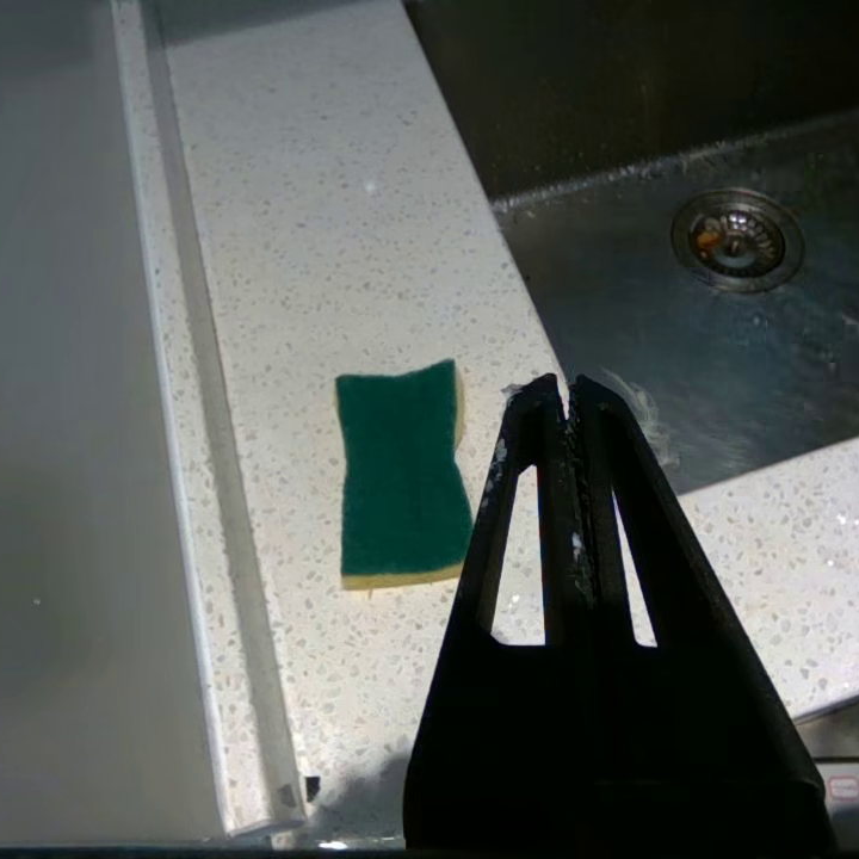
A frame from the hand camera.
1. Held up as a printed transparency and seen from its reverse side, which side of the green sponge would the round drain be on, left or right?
left
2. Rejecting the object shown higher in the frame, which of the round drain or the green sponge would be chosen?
the green sponge
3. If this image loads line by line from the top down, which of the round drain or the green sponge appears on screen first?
the round drain
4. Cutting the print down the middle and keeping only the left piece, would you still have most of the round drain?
no
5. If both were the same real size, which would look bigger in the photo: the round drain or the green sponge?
the green sponge
